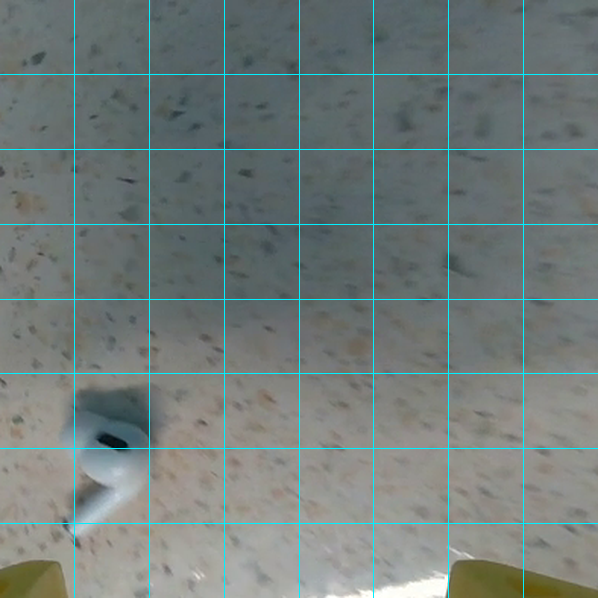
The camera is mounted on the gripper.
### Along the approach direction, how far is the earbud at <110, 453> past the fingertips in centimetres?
I'd say 4 centimetres.

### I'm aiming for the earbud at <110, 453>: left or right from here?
Left for the earbud at <110, 453>.

